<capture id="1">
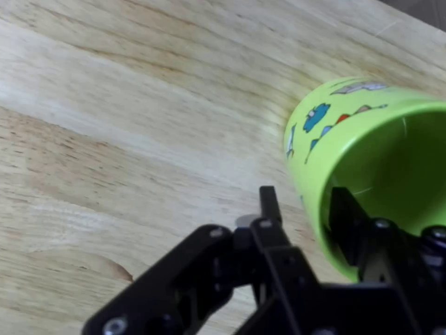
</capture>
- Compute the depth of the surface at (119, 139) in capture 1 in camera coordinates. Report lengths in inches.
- 8.8 in
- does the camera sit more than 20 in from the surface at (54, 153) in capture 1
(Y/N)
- N
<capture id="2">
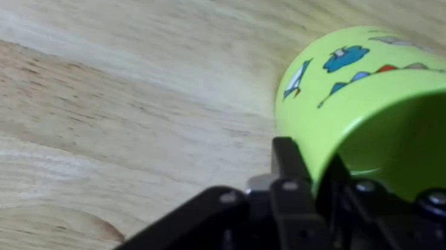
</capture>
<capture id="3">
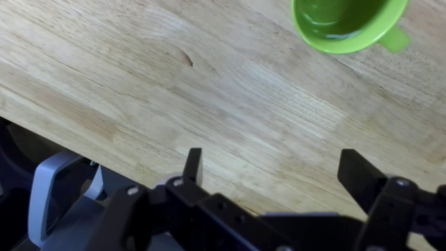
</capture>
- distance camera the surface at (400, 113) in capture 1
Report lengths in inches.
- 4.6 in
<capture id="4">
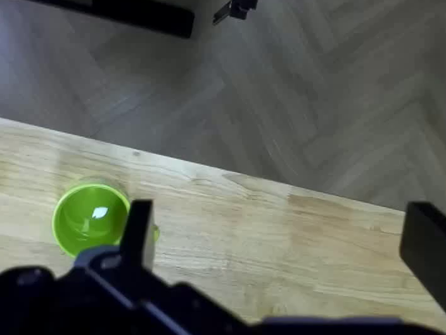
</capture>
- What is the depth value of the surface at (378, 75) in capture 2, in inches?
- 5.8 in
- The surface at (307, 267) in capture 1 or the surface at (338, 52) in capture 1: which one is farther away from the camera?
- the surface at (338, 52) in capture 1
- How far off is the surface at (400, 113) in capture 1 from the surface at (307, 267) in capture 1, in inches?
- 2.6 in
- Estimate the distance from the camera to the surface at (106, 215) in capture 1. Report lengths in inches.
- 9.6 in
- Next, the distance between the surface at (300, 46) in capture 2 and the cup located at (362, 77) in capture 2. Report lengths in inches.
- 2.8 in
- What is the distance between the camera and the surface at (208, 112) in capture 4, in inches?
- 51.6 in
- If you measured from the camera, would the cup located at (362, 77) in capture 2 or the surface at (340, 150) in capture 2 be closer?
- the cup located at (362, 77) in capture 2
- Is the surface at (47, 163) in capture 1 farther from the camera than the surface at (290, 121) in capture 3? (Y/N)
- N
